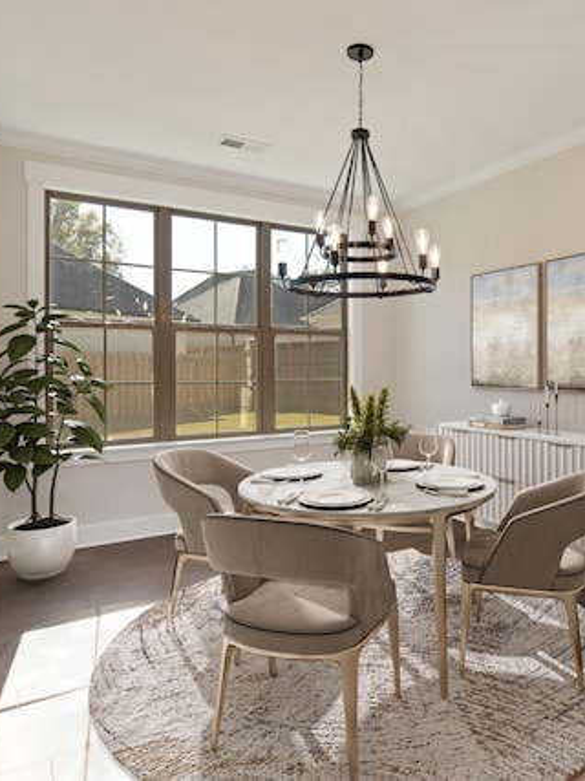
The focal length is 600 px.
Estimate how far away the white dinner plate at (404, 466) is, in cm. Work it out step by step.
Endpoints: (387, 465), (421, 465)
Physical span ≈ 17.6 cm
Apparent span = 421 - 387 = 34 px
Distance from the camera = focal length · physical span / apparent span = 600 · 17.6 / 34 = 310.6 cm
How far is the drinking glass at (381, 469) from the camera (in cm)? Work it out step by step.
Endpoints: (382, 437), (379, 500)
Physical span ≈ 27.5 cm
Apparent span = √((382 - 379)² + (500 - 437)²) = 63 px
Distance from the camera = focal length · physical span / apparent span = 600 · 27.5 / 63 = 261.9 cm
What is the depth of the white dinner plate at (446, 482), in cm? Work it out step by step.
Endpoints: (417, 482), (484, 484)
Physical span ≈ 29.9 cm
Apparent span = √((484 - 417)² + (484 - 482)²) = 67 px
Distance from the camera = focal length · physical span / apparent span = 600 · 29.9 / 67 = 267.8 cm
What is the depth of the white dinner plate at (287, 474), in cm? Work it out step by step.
Endpoints: (260, 475), (322, 472)
Physical span ≈ 29.8 cm
Apparent span = √((322 - 260)² + (475 - 472)²) = 62 px
Distance from the camera = focal length · physical span / apparent span = 600 · 29.8 / 62 = 288.4 cm
